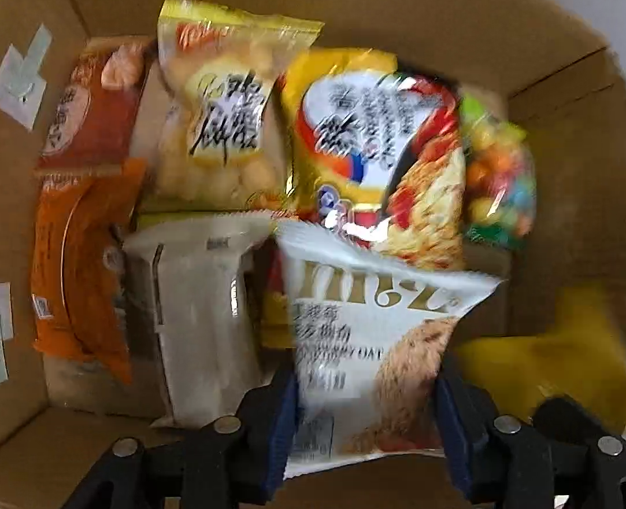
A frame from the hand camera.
Measured from the camera, the cookie packet at pixel (x=378, y=333) is 11 cm away.
The cookie packet at pixel (x=378, y=333) lies at a distance from the stacked snacks at pixel (x=378, y=148) of about 10 cm.
The range from the camera to the stacked snacks at pixel (x=378, y=148) is 17 cm.
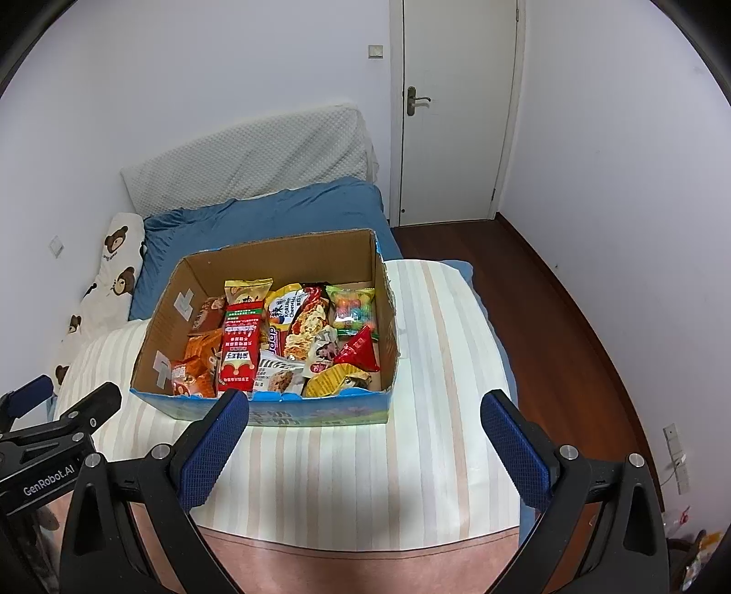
Measured from the camera, the yellow-white packet at pixel (x=287, y=309) is 41 cm away.
The surface at (x=393, y=409) lies at a distance from the yellow-white packet at pixel (x=287, y=309) of about 21 cm.
The range from the camera to the surface at (x=177, y=330) is 39 cm.
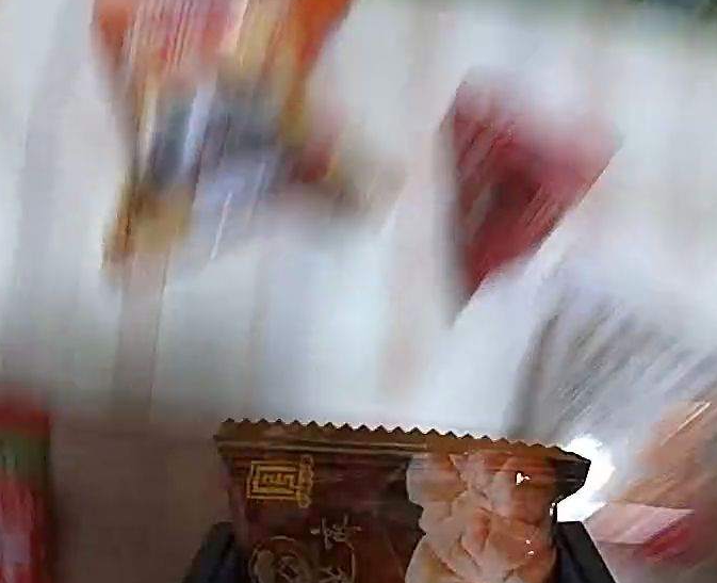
Measured from the camera, the surface at (x=574, y=377) is 18 cm away.
The surface at (x=152, y=407) lies at a distance from the surface at (x=327, y=286) of about 6 cm.
The range from the camera to the surface at (x=528, y=437) is 18 cm.
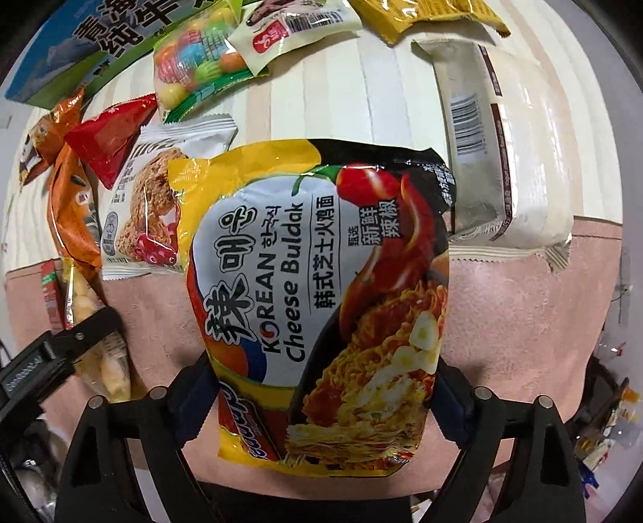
Measured from the camera, the surface at (x=367, y=286) is 7 cm away.
The surface at (x=440, y=297) lies at a distance from the surface at (x=375, y=393) of about 4 cm.
The range from the camera to the surface at (x=440, y=297) is 7 cm.
